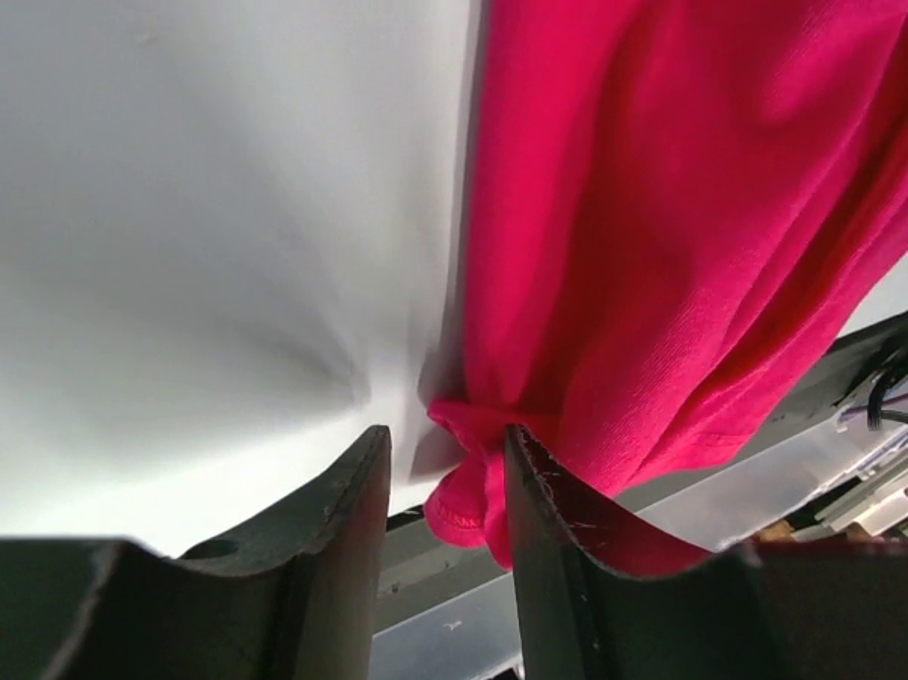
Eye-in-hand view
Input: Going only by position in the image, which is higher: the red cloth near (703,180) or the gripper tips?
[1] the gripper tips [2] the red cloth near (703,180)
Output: [2] the red cloth near (703,180)
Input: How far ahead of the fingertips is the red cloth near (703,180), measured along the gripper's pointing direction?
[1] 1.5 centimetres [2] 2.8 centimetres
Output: [1] 1.5 centimetres
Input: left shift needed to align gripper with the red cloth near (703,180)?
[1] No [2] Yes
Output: [1] No
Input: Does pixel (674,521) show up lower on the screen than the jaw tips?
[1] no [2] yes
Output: [2] yes
